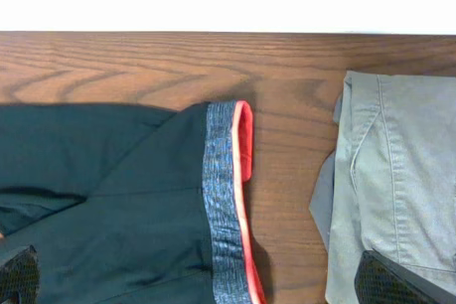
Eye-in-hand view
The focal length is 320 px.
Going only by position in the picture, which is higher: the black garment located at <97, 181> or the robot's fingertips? the black garment located at <97, 181>
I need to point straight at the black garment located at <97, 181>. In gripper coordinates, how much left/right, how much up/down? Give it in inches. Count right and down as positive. -5.3, 5.4
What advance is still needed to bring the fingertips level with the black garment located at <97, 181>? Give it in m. 0.304
